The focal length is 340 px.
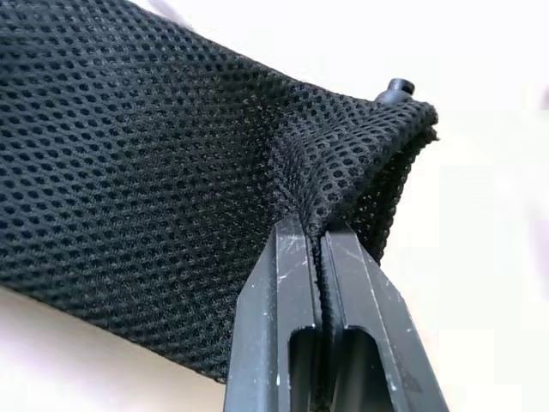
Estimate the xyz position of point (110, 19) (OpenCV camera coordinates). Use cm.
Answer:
(-5.0, -5.7, 10.2)

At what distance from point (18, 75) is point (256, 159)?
0.236 ft

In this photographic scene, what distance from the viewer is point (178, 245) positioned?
95 mm

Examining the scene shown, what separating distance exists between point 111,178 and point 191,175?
0.072 feet

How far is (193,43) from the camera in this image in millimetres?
104

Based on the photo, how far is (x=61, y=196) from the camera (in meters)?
0.091

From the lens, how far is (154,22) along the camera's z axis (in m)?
0.104

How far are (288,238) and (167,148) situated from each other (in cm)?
5.1

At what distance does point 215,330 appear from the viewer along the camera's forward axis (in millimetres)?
89

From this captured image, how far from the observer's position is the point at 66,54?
0.099 m

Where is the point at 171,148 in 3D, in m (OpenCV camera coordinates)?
(-0.031, -0.017, 0.101)

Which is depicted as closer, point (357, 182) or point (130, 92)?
point (357, 182)

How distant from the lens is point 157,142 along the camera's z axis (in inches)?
3.90

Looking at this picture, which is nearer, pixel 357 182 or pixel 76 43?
pixel 357 182

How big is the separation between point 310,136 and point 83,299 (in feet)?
0.249

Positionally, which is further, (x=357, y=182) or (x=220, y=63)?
(x=220, y=63)

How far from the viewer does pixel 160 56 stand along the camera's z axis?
102mm
